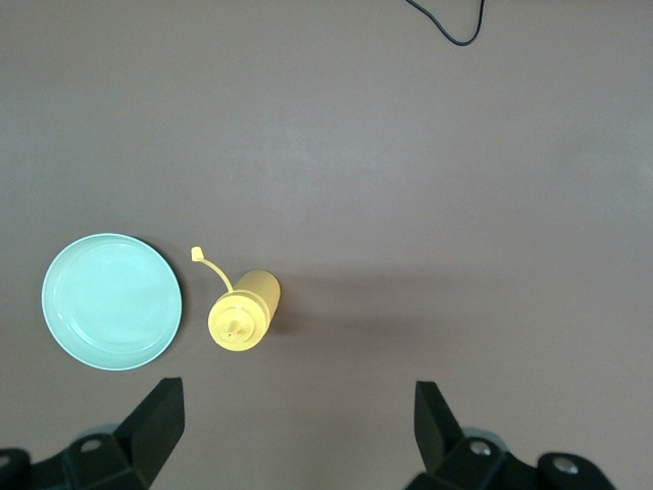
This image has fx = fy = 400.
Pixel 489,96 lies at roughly 552 millimeters from the camera.
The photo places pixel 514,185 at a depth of 563 millimeters.
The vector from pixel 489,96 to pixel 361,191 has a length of 223 millimeters.
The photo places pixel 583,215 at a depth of 568 millimeters.
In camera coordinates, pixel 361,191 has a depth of 564 millimeters.
